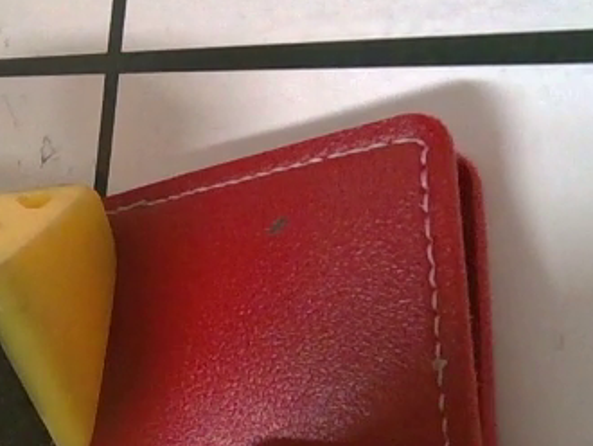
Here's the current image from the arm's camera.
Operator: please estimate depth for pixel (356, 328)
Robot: The camera is 92 mm from pixel (356, 328).
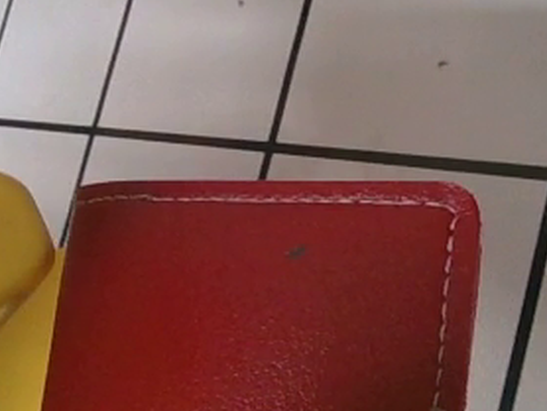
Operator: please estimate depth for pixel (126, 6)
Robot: The camera is 346 mm from pixel (126, 6).
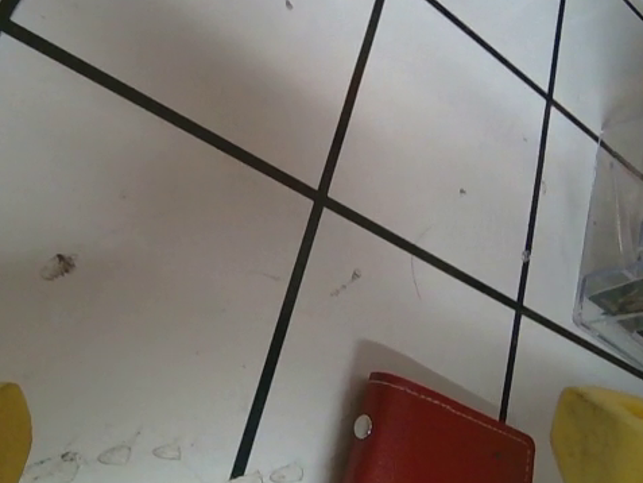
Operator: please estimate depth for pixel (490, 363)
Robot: The camera is 203 mm from pixel (490, 363).
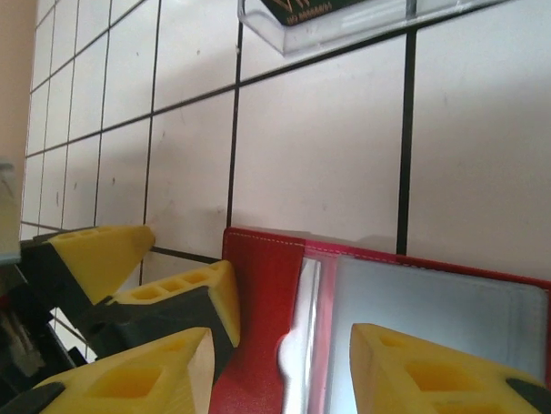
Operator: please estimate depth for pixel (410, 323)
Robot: The camera is 124 mm from pixel (410, 323).
